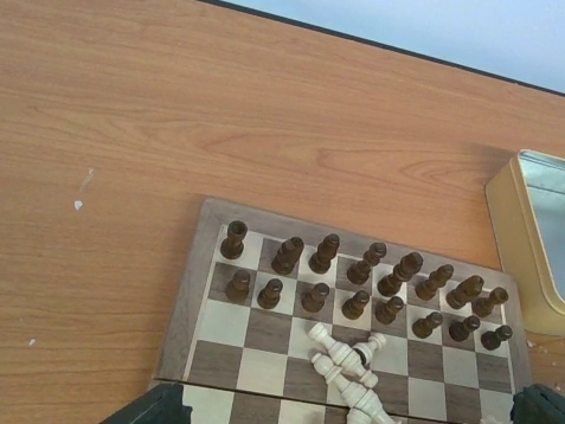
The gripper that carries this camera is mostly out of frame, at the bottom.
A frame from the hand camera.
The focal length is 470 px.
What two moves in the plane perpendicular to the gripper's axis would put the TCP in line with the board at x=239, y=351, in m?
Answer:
Left 0.074 m, then down 0.123 m.
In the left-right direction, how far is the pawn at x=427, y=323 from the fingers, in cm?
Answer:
Right 5.8 cm.
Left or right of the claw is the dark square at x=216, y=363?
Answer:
Left.
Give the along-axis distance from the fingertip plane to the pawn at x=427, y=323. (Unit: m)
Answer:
Approx. 0.223 m.
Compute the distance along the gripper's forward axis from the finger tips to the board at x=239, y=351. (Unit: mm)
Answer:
Approx. 179 mm.
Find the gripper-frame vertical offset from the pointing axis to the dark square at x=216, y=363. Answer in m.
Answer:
Down 0.124 m.
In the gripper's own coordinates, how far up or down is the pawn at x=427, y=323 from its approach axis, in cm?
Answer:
Down 12.9 cm.
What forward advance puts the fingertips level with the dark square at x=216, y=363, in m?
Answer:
Approx. 0.168 m.
